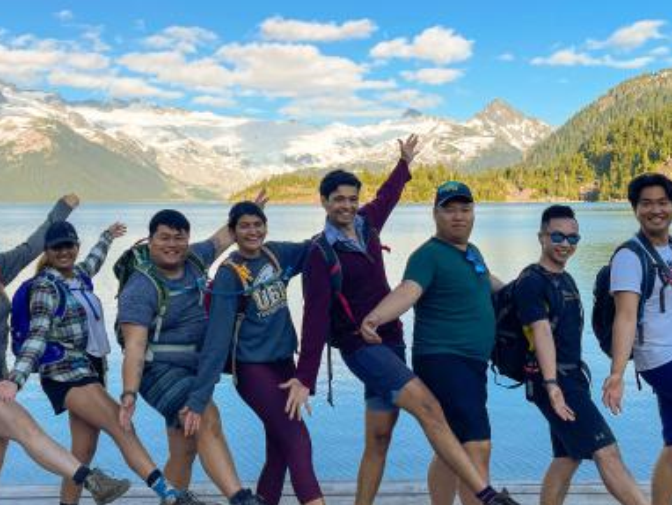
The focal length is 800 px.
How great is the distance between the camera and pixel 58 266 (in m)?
6.36

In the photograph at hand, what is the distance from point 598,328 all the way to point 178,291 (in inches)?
137

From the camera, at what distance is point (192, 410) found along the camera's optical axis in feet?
19.9

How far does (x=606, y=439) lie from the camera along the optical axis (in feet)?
20.5

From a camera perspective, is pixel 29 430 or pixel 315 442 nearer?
pixel 29 430

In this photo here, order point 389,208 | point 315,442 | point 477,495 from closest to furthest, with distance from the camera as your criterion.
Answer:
point 477,495, point 389,208, point 315,442

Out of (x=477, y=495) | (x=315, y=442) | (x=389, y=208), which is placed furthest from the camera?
(x=315, y=442)

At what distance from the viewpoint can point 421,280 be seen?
5995mm

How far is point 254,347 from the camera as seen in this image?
6248 millimetres

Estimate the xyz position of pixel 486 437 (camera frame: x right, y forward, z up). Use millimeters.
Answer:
(1123, 6184, -1381)

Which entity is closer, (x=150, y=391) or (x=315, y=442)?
(x=150, y=391)

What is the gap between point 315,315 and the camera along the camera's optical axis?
611 cm

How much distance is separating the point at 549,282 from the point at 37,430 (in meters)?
4.06

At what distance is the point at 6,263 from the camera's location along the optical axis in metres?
6.61

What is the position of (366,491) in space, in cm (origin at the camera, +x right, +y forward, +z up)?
(24, 658, -191)

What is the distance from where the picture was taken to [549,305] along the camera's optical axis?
6349 millimetres

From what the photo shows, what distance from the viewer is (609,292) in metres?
6.70

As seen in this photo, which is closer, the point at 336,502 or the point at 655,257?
the point at 655,257

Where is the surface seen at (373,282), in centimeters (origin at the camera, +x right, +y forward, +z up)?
(29, 634, -23)

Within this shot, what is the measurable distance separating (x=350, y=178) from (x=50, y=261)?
2.50 m

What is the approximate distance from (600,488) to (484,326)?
9.33 ft

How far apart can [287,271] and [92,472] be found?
6.98 feet

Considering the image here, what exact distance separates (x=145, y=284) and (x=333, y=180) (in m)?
1.70
